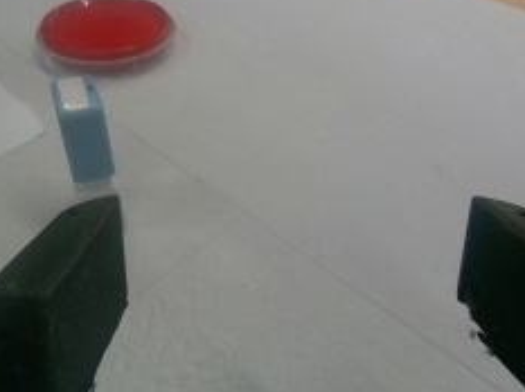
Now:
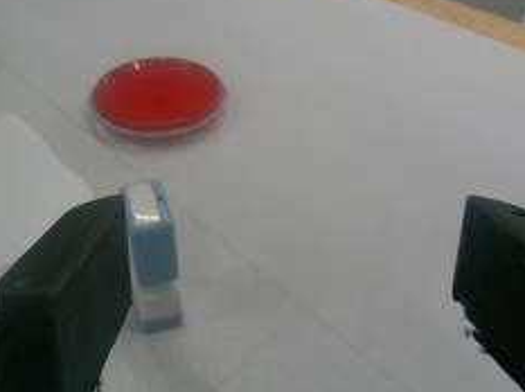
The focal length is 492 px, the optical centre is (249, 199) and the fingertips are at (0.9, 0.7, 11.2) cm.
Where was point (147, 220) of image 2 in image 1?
[76, 108]
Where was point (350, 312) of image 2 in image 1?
[289, 214]
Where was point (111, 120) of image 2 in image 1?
[57, 50]
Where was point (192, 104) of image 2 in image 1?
[140, 36]
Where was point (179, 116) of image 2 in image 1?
[125, 45]
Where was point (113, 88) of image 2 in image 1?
[60, 22]
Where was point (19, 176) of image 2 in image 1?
out of view
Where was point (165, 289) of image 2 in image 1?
[102, 187]
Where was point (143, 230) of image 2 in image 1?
[71, 117]
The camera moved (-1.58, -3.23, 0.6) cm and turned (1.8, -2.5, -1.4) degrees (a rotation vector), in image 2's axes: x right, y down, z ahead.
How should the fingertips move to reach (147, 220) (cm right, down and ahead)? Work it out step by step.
Same point in image 1: (76, 108)
Lens distortion: small
Without the rotation = (76, 108) rotated by (-1.8, 2.5, 1.4) degrees = (103, 121)
Shift in y = 121 - 220 = -99 px
Pixels from centre = 121 - 199 = -78 px
Depth = (focal length * move down - pixels from centre * move ahead) / shift = (492 * (-3.23) - (-78) * 0.6) / (-99) = (-1589.16 - (-46.8)) / (-99) = -1542.36 / (-99) = 15.6 cm
Right of the camera = (x - centre x) * depth / focal length = (147 - 249) * 15.6 / 492 = -3.2 cm
Down from the camera = (y - centre y) * depth / focal length = (220 - 199) * 15.6 / 492 = 0.7 cm
From the fingertips = (right, down, depth) - fingertips = (-3.2, 0.7, 15.6) - (0.9, 0.7, 11.2) = (-4.1, 0.0, 4.4) cm
Between the fingers? no
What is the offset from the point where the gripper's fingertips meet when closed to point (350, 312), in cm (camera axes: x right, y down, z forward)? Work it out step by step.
Same point in image 1: (289, 214)
Lens distortion: small
Without the rotation = (289, 214) rotated by (-1.8, 2.5, 1.4) degrees = (310, 231)
Shift in y = 231 - 312 = -81 px
Pixels from centre = 231 - 199 = 32 px
Depth = (focal length * move down - pixels from centre * move ahead) / shift = (492 * (-3.23) - 32 * 0.6) / (-81) = (-1589.16 - 19.2) / (-81) = -1608.36 / (-81) = 19.9 cm
Right of the camera = (x - centre x) * depth / focal length = (350 - 249) * 19.9 / 492 = 4.1 cm
Down from the camera = (y - centre y) * depth / focal length = (312 - 199) * 19.9 / 492 = 4.6 cm
From the fingertips = (right, down, depth) - fingertips = (4.1, 4.6, 19.9) - (0.9, 0.7, 11.2) = (3.2, 3.9, 8.7) cm
Between the fingers? no
